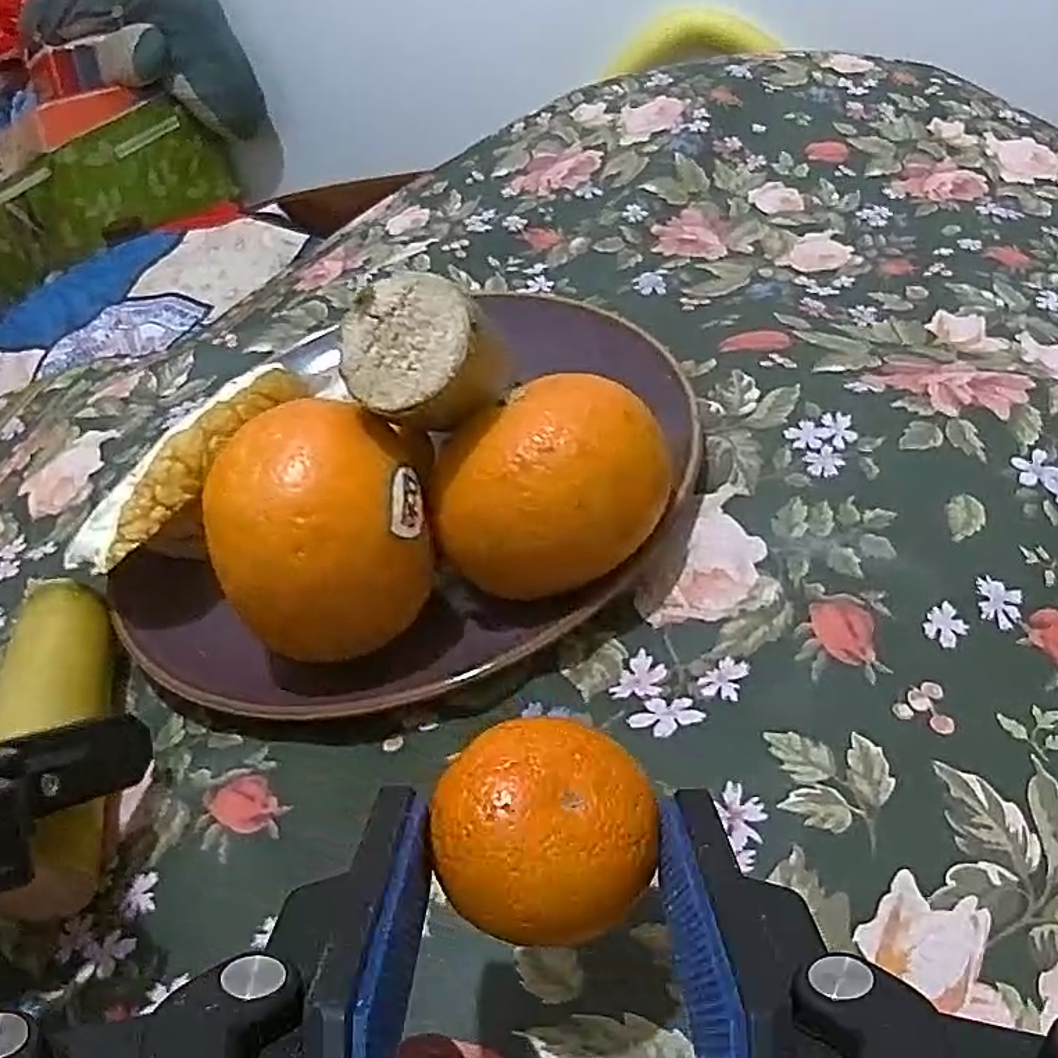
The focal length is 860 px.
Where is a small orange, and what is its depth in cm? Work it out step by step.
Pixel: (542, 812)
Edge pixels: (543, 717), (543, 944)
Size in the image = 944 - 717 = 227 px
Actual size: about 3.2 cm
Depth = focal length * actual size / size in the image = 860 * 3.2 / 227 = 12.1 cm
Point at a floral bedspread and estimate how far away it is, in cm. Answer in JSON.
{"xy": [1028, 643], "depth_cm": 18.9}
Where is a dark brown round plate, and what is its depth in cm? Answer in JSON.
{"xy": [179, 631], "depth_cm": 24.5}
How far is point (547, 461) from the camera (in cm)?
19.4
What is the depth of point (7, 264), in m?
1.40
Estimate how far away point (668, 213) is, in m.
0.45
